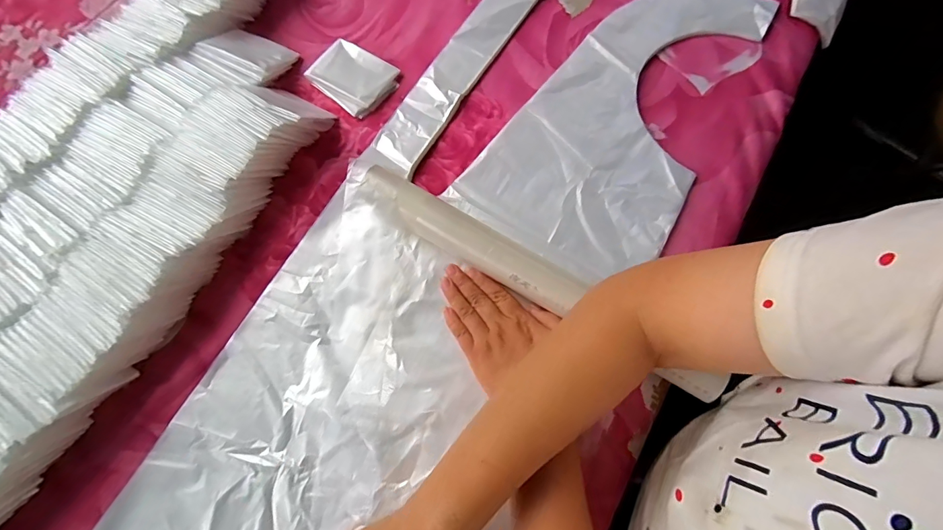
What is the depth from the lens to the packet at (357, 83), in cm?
47.6
